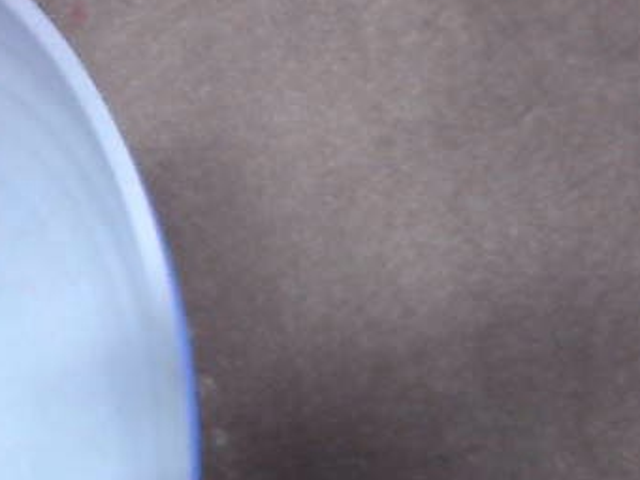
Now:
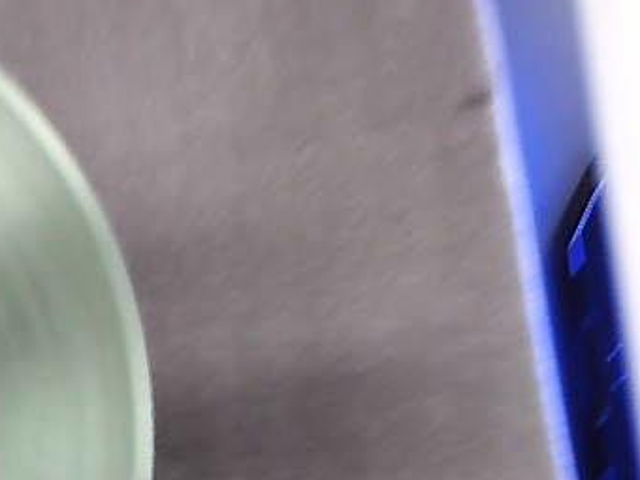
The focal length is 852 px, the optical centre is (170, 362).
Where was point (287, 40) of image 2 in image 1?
out of view
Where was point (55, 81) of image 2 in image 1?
[237, 120]
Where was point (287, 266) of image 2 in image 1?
[528, 255]
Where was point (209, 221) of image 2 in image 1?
[424, 224]
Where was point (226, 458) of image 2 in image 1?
out of view
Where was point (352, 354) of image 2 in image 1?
[638, 348]
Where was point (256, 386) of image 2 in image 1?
[515, 409]
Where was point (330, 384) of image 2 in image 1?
[614, 391]
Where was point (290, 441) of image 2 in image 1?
[572, 472]
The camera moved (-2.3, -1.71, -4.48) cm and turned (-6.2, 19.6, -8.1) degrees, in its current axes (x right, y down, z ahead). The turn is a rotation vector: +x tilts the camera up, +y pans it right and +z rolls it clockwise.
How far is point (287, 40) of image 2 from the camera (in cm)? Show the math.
In image 1: out of view, so can't triangulate
Depth: about 33.2 cm
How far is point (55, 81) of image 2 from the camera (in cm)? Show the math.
In image 1: (237, 120)
Lens distortion: small
Corrected for the turn = (237, 120) rotated by (6.2, -19.6, 8.1) degrees = (-19, 0)
Shift in y = 0 - 81 = -81 px
Pixels from centre = 0 - 362 = -362 px
Depth = (focal length * move down - pixels from centre * move ahead) / shift = (852 * (-1.71) - (-362) * (-4.48)) / (-81) = (-1456.92 - 1621.76) / (-81) = -3078.68 / (-81) = 38.0 cm
